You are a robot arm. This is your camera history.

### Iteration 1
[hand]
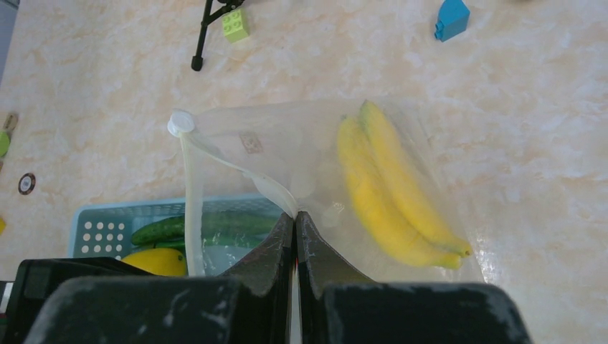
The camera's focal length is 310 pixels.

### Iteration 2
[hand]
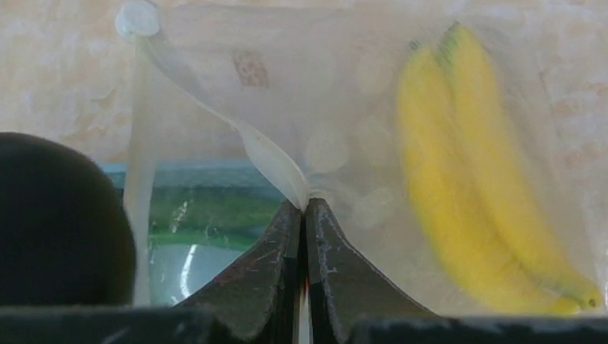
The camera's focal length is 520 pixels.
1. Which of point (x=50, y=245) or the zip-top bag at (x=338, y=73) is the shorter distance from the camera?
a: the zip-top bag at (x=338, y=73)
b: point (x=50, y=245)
b: point (x=50, y=245)
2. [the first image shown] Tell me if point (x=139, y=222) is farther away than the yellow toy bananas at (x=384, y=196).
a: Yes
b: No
a: Yes
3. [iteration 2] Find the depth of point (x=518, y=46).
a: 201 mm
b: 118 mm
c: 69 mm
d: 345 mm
d: 345 mm
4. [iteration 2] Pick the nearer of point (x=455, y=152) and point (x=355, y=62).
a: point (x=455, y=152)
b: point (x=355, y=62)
a: point (x=455, y=152)
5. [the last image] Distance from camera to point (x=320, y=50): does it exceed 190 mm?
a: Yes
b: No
a: Yes
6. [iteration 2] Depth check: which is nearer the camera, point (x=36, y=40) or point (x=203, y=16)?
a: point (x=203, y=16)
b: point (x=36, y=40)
a: point (x=203, y=16)
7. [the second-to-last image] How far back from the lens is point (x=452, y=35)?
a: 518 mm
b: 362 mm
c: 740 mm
b: 362 mm
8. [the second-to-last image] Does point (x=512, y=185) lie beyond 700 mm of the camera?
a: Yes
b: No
b: No
